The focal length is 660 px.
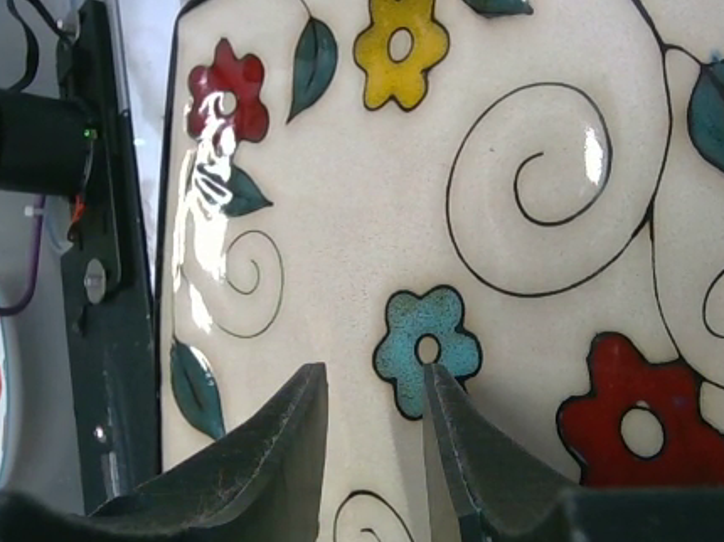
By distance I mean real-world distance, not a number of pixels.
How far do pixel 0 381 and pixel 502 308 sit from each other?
0.570 metres

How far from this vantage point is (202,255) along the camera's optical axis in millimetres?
236

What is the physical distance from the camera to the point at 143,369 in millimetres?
404

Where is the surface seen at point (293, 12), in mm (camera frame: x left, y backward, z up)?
(20, -203, 78)

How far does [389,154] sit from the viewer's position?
0.176m

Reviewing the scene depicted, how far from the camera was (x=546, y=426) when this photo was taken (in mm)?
137

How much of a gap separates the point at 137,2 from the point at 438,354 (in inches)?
14.09

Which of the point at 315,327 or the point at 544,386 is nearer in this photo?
the point at 544,386

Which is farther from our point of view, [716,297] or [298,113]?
[298,113]

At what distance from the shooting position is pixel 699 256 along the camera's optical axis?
0.363 ft

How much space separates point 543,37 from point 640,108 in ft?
0.098

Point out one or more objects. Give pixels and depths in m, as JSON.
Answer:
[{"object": "square flowered plate", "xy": [531, 172], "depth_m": 0.143}]

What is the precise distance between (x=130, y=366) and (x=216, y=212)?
220mm

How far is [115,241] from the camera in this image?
415 mm

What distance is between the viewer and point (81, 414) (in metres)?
0.470

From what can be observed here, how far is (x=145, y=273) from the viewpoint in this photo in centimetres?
40.5

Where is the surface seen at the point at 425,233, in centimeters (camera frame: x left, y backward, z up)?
(-1.6, -16.6, 0.9)

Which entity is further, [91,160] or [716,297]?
[91,160]
